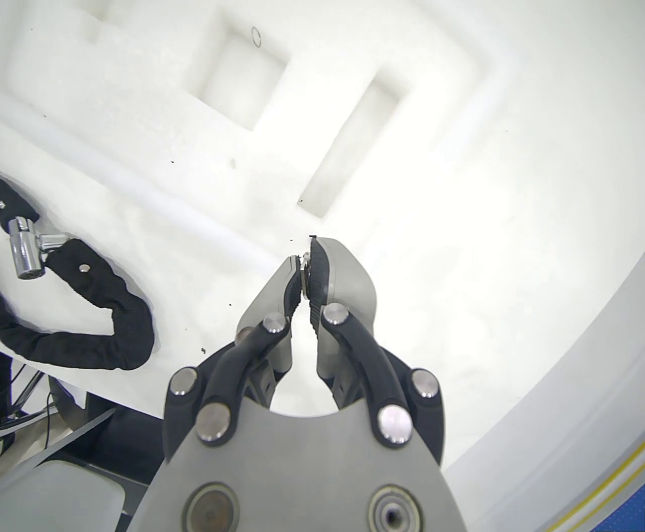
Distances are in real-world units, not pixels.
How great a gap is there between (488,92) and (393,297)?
175 mm

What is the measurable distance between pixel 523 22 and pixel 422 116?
122mm

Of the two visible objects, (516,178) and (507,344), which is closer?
(516,178)

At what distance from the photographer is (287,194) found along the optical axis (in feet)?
0.549

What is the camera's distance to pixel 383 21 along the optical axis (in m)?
0.136

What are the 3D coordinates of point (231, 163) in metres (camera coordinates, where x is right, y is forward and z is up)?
(-0.057, 0.159, 0.061)

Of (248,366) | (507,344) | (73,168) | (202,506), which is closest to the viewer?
(202,506)

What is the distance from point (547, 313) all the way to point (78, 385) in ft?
1.767

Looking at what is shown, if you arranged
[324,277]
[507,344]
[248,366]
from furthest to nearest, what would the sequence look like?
1. [507,344]
2. [324,277]
3. [248,366]

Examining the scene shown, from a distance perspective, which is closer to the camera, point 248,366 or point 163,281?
point 248,366

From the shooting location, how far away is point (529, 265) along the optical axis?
22.4cm

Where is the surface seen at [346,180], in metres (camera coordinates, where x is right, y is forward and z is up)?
(0.021, 0.168, 0.052)

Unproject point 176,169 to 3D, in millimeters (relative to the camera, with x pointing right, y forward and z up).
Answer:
(-94, 157, 57)

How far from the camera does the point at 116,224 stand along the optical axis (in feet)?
0.663

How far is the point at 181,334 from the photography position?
0.790 feet

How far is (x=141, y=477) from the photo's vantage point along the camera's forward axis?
1.362 feet

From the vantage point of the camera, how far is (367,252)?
0.180 m

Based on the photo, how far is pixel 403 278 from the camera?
0.225m

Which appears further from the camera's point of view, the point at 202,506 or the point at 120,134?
the point at 120,134

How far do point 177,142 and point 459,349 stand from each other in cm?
32.2

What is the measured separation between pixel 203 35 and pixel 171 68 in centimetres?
2.8

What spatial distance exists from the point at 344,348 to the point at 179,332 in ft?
0.739

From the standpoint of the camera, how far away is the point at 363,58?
14.3 centimetres
